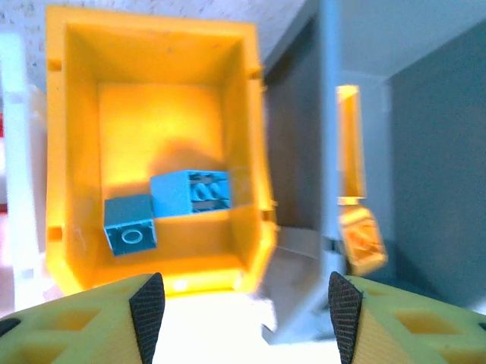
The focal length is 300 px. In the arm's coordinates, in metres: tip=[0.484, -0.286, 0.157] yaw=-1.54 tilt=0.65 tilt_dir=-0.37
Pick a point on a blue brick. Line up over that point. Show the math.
Blue brick: pixel (129, 215)
Where the gripper would land: (195, 245)
Error right in the picture ≈ -0.048 m
Error up in the picture ≈ 0.023 m
Picture right, in the arm's axes = (cos(yaw), sin(yaw)) = (cos(-1.54), sin(-1.54)) = (0.031, -1.000)
Picture up, in the arm's axes = (-sin(yaw), cos(yaw)) = (1.000, 0.031)
Move = error right × picture right + error up × picture up = -0.048 × (0.031, -1.000) + 0.023 × (1.000, 0.031) = (0.022, 0.049) m
Target = tip + move = (0.484, -0.286) + (0.022, 0.049) = (0.506, -0.237) m
Distance to move = √(0.022² + 0.049²) = 0.054 m
Lined up before the move (within 0.02 m)? 0.054 ≥ 0.02, so no
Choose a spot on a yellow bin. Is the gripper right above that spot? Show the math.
Yellow bin: pixel (153, 96)
Where the gripper would land: (195, 245)
Error right in the picture ≈ -0.037 m
Error up in the picture ≈ 0.119 m
Picture right, in the arm's axes = (cos(yaw), sin(yaw)) = (cos(-1.54), sin(-1.54)) = (0.031, -1.000)
Picture up, in the arm's axes = (-sin(yaw), cos(yaw)) = (1.000, 0.031)
Move = error right × picture right + error up × picture up = -0.037 × (0.031, -1.000) + 0.119 × (1.000, 0.031) = (0.118, 0.041) m
Target = tip + move = (0.484, -0.286) + (0.118, 0.041) = (0.602, -0.245) m
Distance to move = √(0.118² + 0.041²) = 0.125 m
Lined up (within 0.02 m)? 0.125 ≥ 0.02, so no
